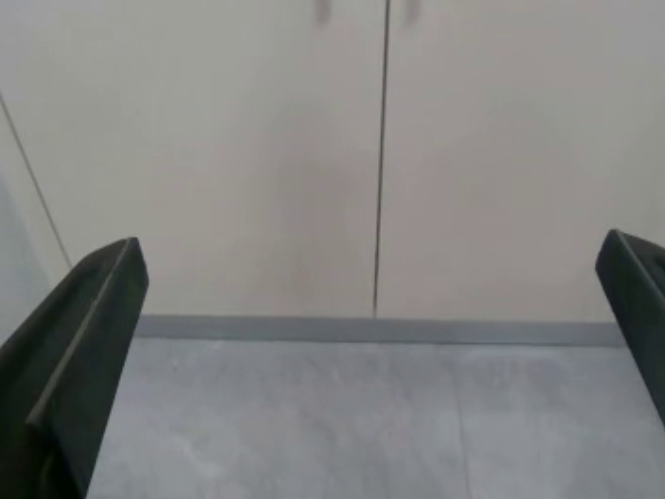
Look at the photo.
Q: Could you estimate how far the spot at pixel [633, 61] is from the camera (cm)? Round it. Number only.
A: 62
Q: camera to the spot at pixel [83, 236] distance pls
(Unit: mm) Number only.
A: 792
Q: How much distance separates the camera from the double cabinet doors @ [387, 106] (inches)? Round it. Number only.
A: 26
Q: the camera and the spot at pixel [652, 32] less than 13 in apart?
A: nope
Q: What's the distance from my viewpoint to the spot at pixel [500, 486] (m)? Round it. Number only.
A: 0.81
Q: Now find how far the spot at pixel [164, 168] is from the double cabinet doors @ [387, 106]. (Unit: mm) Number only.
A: 266
